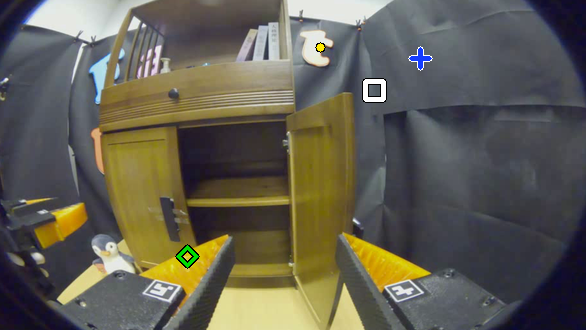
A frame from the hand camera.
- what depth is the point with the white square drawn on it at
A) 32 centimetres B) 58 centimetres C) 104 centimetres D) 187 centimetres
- C
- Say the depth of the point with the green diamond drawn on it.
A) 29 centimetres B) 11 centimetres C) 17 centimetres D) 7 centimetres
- B
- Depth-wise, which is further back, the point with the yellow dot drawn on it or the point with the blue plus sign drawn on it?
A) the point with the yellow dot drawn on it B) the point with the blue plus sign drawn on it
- A
